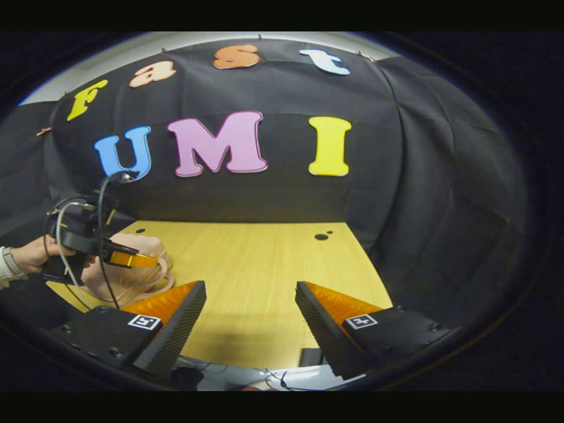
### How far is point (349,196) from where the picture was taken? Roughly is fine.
Around 0.73 meters.

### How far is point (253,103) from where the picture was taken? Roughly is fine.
Around 0.51 meters.

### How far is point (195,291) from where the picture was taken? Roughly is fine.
Around 0.11 meters.

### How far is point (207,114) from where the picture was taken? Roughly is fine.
Around 0.51 meters.

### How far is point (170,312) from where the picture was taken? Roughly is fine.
Around 0.07 meters.

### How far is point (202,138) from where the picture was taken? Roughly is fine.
Around 0.56 meters.

